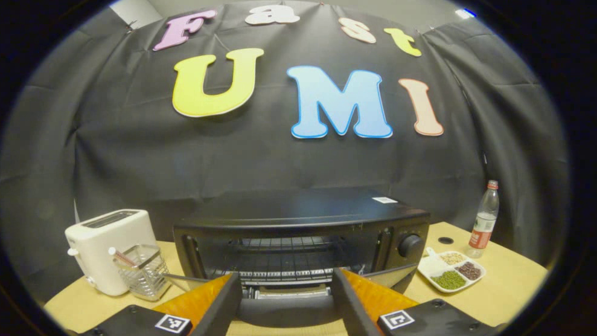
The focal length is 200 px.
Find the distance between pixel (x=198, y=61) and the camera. 57.6 centimeters
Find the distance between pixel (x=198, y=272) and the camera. 21.5 centimeters
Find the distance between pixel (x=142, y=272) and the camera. 21.5 centimeters
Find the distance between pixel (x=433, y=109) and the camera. 69.6 centimeters
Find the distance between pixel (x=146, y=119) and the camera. 50.5 centimeters
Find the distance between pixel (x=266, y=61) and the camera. 61.5 centimeters
